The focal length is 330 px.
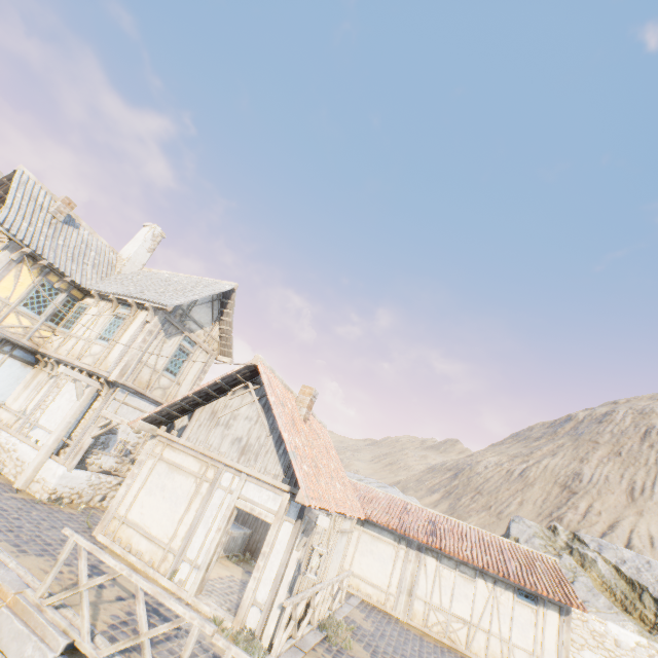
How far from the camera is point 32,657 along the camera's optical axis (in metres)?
4.75

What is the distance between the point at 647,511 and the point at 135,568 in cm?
5573

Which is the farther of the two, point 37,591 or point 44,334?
point 44,334

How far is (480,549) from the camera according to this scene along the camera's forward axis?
577 inches

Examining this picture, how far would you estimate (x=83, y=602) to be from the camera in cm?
518

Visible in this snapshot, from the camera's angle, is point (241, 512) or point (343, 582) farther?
point (241, 512)

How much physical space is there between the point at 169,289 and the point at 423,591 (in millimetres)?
16886

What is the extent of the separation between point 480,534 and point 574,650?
514 centimetres

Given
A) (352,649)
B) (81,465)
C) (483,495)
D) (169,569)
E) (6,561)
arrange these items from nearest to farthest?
1. (6,561)
2. (169,569)
3. (352,649)
4. (81,465)
5. (483,495)

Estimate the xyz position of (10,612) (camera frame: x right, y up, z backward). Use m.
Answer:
(-5.01, -4.46, -5.18)

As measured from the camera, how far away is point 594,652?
13.9 metres

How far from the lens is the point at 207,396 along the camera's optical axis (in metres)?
10.2

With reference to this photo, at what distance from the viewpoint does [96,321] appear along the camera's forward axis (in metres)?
13.4

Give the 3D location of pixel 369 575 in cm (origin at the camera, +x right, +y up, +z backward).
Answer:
(181, -1099, -1468)

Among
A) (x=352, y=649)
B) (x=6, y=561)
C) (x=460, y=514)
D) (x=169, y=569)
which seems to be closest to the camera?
(x=6, y=561)

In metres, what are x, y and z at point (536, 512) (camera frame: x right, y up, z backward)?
(28.39, -25.15, -45.09)

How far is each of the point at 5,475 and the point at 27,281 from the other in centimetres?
694

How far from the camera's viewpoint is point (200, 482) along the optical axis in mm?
9242

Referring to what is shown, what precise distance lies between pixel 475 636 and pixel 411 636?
2853 millimetres

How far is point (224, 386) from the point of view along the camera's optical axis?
1009cm

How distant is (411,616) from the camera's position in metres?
13.6

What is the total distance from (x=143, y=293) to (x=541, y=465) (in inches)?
2593
